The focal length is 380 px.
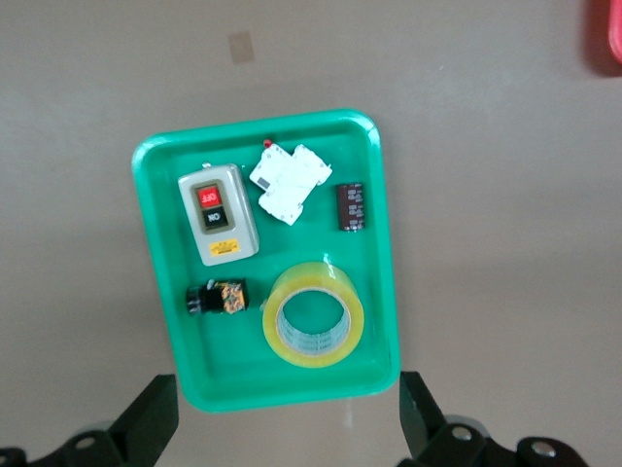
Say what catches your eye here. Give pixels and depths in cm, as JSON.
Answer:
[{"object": "tape", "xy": [312, 314], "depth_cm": 46.2}]

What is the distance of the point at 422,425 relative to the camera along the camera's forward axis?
0.381ft

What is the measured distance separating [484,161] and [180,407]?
483 millimetres

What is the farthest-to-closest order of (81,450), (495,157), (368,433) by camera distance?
(368,433)
(495,157)
(81,450)

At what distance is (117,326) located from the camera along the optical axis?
463 mm

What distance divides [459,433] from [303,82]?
1.235 feet

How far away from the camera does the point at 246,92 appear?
406 millimetres

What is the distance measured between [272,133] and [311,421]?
36.8 centimetres

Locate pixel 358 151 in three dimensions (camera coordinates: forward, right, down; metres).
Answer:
(0.413, 0.048, -0.095)

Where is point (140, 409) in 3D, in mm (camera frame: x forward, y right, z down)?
(122, -57, 56)

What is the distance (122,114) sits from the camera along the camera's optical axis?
40.9 cm

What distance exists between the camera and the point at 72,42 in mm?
393

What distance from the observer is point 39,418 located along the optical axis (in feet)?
1.610

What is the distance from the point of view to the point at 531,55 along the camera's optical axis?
399 millimetres

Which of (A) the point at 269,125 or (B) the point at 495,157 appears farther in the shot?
(B) the point at 495,157

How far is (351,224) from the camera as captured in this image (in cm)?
41.0

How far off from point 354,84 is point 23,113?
36.2cm

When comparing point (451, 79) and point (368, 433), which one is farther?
point (368, 433)
